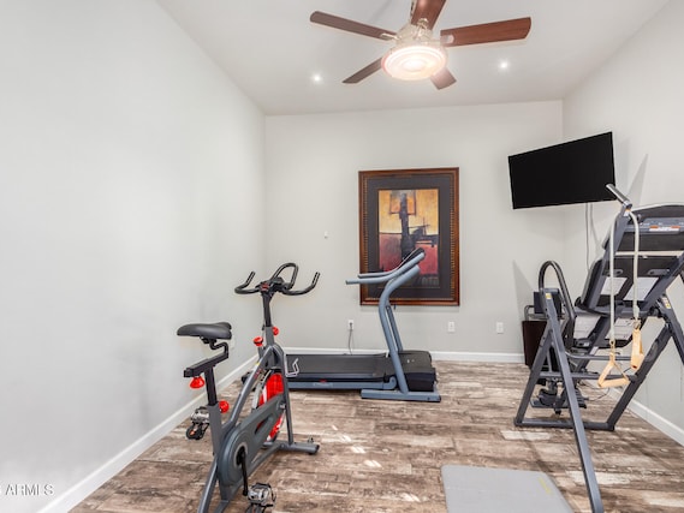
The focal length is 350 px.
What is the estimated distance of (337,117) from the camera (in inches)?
168

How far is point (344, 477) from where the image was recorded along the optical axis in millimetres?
1951

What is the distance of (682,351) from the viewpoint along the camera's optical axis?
177cm

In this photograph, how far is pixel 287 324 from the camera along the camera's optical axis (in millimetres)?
4389

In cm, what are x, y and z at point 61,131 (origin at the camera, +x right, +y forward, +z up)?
(-137, 176, 61)

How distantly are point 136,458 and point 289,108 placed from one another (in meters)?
3.65

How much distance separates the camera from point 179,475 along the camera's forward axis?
2023mm

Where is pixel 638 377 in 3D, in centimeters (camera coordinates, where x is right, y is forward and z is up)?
(183, 208, -74)

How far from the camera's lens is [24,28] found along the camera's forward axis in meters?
1.59

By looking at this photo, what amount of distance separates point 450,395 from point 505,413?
494 millimetres

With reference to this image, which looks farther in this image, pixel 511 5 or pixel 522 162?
pixel 522 162

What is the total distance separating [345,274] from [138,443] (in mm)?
2611

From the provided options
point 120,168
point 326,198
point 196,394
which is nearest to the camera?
point 120,168

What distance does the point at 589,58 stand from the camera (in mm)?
3021

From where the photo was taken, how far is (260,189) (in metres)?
4.26

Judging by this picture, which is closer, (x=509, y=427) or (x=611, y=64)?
(x=509, y=427)

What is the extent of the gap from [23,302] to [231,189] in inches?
85.3

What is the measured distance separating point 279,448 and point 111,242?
1.59m

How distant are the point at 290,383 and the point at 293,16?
9.83 ft

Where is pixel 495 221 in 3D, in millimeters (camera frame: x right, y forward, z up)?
(1802, 4010, 408)

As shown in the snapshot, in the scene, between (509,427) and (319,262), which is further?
(319,262)

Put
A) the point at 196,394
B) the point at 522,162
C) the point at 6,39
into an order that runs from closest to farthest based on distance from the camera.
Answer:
the point at 6,39 → the point at 196,394 → the point at 522,162

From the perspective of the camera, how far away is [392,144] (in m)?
4.18
